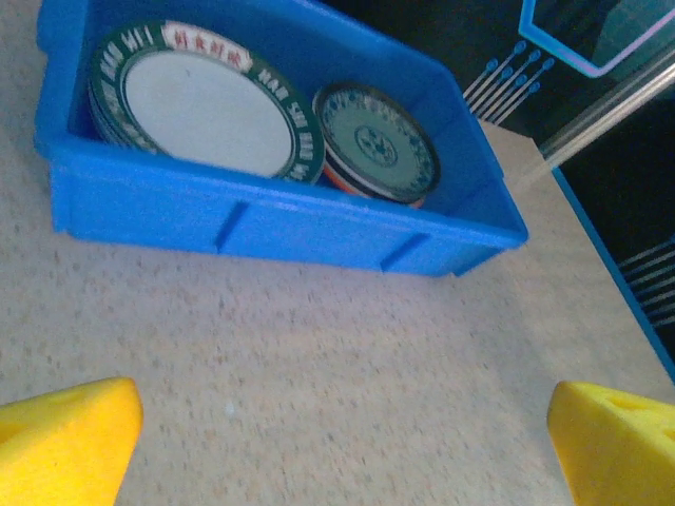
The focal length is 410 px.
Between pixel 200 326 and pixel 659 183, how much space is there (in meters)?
0.76

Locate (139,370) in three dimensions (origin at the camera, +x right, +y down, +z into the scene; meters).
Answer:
(-0.116, 0.069, 0.240)

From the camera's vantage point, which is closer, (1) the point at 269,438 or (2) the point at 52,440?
(2) the point at 52,440

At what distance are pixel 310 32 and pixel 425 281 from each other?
0.880 feet

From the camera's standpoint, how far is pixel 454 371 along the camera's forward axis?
0.37 metres

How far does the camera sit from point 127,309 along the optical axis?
0.831ft

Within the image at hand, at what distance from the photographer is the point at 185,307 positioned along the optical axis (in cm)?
27.3

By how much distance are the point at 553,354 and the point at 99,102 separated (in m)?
0.50

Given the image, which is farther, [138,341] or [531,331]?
[531,331]

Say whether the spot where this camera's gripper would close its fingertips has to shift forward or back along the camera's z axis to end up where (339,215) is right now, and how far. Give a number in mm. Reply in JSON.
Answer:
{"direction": "forward", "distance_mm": 169}

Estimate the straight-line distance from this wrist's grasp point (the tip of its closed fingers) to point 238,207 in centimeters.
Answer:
17.6

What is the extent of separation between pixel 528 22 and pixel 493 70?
0.08 m

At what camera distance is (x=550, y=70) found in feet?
2.11

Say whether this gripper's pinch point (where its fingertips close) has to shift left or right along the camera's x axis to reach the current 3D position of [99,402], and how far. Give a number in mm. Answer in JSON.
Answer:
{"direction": "left", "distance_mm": 48}

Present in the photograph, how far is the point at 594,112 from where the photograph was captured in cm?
73.2

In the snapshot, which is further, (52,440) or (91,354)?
(91,354)

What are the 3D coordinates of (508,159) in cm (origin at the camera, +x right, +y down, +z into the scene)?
(28.6, -15.5, 68.2)

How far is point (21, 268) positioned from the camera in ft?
0.77

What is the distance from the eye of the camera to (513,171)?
665 mm

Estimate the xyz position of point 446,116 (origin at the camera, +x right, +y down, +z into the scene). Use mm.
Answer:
(121, -151, 454)

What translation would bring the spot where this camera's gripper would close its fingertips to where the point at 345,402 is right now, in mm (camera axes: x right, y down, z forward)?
(5, 75, 206)

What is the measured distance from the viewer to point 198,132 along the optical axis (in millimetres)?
321

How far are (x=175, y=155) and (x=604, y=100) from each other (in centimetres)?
75.5

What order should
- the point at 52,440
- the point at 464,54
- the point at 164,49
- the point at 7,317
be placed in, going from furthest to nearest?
the point at 464,54
the point at 164,49
the point at 7,317
the point at 52,440

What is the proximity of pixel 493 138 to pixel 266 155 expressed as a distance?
487 millimetres

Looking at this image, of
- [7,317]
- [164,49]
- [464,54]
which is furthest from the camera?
[464,54]

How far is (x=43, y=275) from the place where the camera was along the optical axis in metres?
0.24
